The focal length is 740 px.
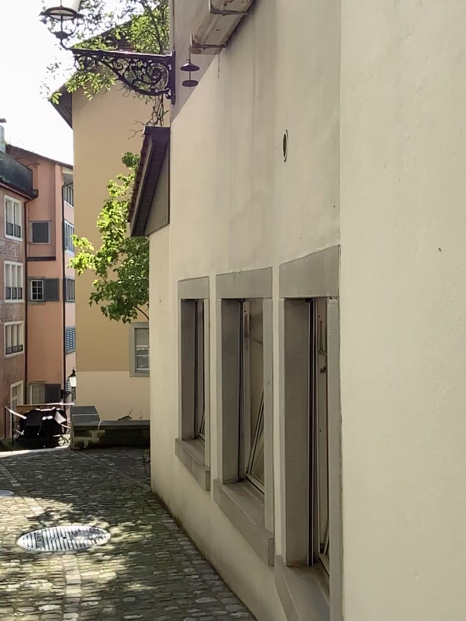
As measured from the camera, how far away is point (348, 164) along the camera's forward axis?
1.98 metres

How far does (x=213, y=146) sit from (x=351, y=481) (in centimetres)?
315

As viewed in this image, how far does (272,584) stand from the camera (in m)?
3.25

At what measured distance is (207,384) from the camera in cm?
492

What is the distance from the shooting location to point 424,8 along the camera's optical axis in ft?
4.55

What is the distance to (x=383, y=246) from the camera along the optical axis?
1.69 metres

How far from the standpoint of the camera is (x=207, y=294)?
4903mm

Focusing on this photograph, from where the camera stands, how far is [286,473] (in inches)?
130

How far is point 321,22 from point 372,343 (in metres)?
1.17

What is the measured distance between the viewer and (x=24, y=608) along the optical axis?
4.03 m

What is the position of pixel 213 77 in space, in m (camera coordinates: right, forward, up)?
(-0.12, 4.75, 1.51)

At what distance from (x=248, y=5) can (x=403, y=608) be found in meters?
3.17

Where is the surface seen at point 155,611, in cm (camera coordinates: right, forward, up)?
(-42, 395, -162)

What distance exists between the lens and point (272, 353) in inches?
132

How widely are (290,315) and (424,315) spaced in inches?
74.2

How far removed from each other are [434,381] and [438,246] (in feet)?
0.80

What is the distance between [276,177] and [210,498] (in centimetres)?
238

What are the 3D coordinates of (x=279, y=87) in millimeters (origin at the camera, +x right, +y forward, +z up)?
(205, 3239, 979)
